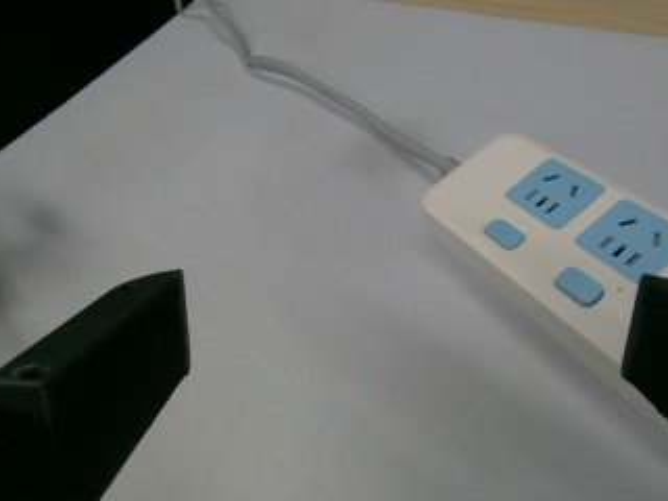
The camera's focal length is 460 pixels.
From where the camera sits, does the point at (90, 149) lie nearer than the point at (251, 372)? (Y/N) N
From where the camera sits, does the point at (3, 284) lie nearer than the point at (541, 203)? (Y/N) N
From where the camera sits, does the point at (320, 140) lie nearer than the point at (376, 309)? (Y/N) N
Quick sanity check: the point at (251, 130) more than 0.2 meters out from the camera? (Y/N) Y
